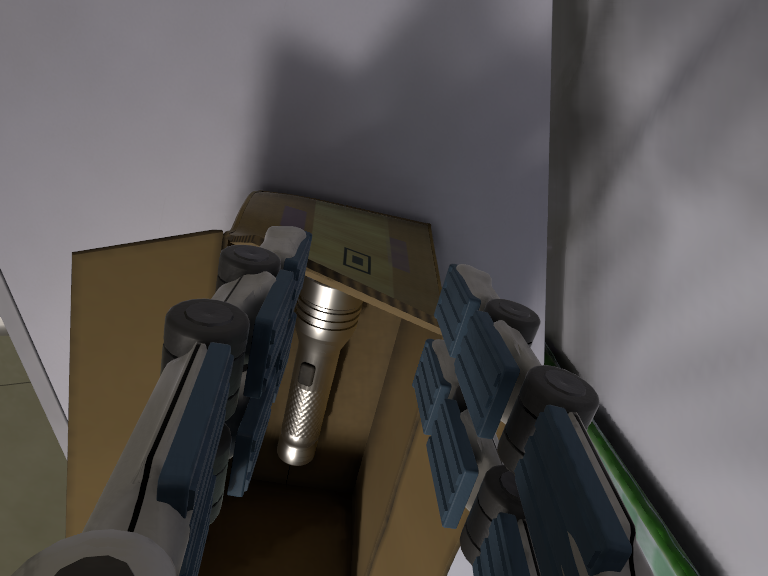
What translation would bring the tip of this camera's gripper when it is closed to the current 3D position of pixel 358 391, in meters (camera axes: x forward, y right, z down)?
(0.247, -0.015, 0.065)

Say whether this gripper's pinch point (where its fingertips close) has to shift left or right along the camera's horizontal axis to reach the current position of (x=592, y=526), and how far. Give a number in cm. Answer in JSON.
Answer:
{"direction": "right", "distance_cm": 3.5}

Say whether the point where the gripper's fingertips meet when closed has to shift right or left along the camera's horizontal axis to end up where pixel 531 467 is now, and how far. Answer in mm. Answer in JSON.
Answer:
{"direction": "right", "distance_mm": 33}

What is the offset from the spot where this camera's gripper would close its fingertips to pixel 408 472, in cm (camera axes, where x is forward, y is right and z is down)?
(12.7, 1.9, 8.5)

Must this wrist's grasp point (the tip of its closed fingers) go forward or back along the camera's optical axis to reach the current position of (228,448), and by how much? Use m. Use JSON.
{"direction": "back", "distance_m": 0.045}

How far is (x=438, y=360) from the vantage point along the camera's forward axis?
6.23 inches

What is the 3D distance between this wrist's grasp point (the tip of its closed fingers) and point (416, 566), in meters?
0.17

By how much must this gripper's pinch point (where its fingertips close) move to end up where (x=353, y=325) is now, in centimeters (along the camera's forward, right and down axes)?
(18.9, -1.5, 0.9)

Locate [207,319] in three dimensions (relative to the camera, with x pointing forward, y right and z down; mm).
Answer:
(90, -32, 6)

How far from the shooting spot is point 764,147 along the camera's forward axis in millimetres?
189

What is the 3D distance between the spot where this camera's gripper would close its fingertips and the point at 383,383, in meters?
0.25

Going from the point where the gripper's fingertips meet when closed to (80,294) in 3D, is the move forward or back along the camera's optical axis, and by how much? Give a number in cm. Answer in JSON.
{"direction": "forward", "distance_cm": 5.5}

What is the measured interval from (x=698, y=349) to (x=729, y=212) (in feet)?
0.25

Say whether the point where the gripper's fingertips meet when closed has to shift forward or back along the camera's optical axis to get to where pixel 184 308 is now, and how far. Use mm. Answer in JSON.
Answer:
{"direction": "back", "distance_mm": 55}

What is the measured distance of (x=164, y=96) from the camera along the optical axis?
12.10 inches

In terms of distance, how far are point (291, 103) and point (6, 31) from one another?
0.17m

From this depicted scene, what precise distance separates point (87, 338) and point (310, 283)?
13.2 cm

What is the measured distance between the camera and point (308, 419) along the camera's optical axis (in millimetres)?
366

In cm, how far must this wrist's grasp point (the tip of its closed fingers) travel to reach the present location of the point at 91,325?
13.3

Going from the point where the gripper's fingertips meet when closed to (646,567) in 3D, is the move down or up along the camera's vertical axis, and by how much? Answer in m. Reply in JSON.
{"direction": "down", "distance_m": 0.022}
